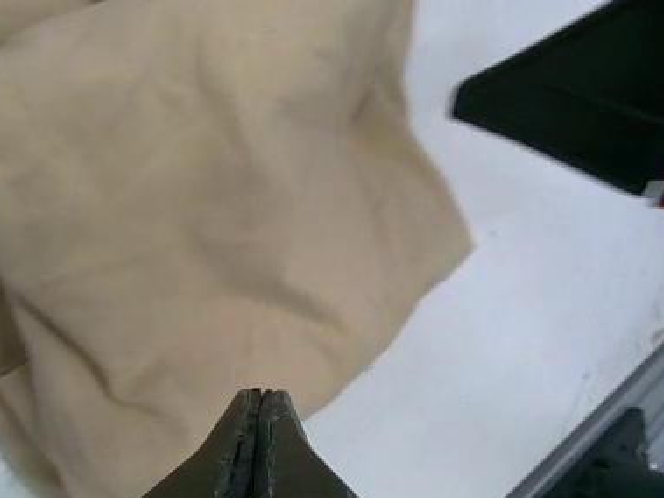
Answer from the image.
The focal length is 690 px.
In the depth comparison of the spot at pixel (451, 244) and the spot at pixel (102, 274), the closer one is the spot at pixel (102, 274).
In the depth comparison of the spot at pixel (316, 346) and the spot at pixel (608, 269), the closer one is the spot at pixel (316, 346).
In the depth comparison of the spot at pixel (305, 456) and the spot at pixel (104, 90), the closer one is the spot at pixel (305, 456).
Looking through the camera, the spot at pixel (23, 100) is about 16.3 cm away.
